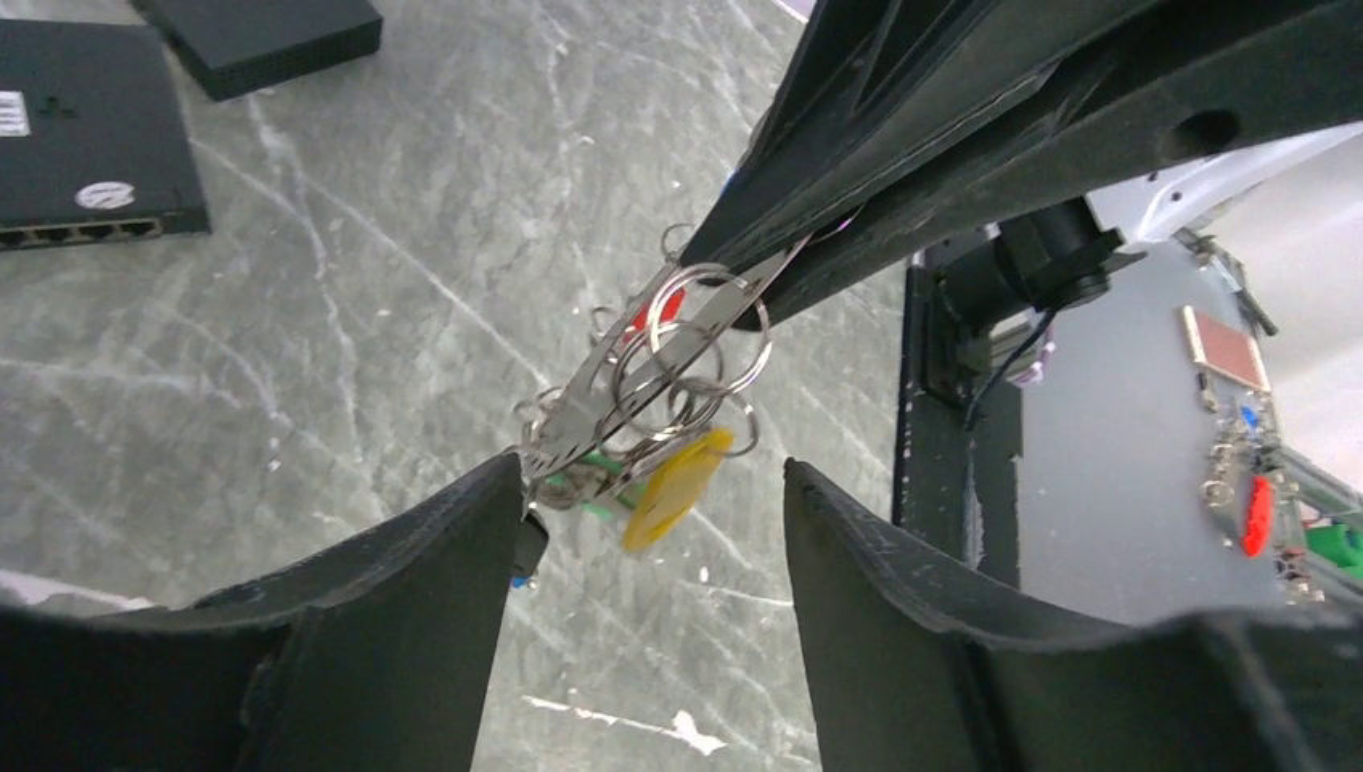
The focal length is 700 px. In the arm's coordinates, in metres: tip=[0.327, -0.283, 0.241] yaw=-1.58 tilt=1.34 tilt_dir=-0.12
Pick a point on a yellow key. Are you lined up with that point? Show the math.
Yellow key: at (679, 483)
Going straight down, the gripper lands at: (651, 471)
Error right in the picture ≈ 0.004 m
Error up in the picture ≈ -0.003 m
Picture right, in the arm's axes = (cos(yaw), sin(yaw)) = (cos(-1.58), sin(-1.58)) = (-0.009, -1.000)
Picture up, in the arm's axes = (-sin(yaw), cos(yaw)) = (1.000, -0.009)
Move = error right * picture right + error up * picture up = 0.004 * (-0.009, -1.000) + (-0.003) * (1.000, -0.009) = (-0.003, -0.004) m
Target = tip + move = (0.327, -0.283) + (-0.003, -0.004) = (0.324, -0.287) m
Distance to move = sqrt((-0.003)^2 + (-0.004)^2) = 0.005 m
Lined up (within 0.02 m)? 0.005 < 0.02, so yes
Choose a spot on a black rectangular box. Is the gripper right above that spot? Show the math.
Black rectangular box: at (248, 44)
Going straight down, the gripper lands at: (651, 471)
Error right in the picture ≈ -0.150 m
Error up in the picture ≈ 0.259 m
Picture right, in the arm's axes = (cos(yaw), sin(yaw)) = (cos(-1.58), sin(-1.58)) = (-0.009, -1.000)
Picture up, in the arm's axes = (-sin(yaw), cos(yaw)) = (1.000, -0.009)
Move = error right * picture right + error up * picture up = -0.150 * (-0.009, -1.000) + 0.259 * (1.000, -0.009) = (0.260, 0.148) m
Target = tip + move = (0.327, -0.283) + (0.260, 0.148) = (0.587, -0.135) m
Distance to move = sqrt(0.260^2 + 0.148^2) = 0.299 m
Lined up (within 0.02 m)? 0.299 >= 0.02, so no
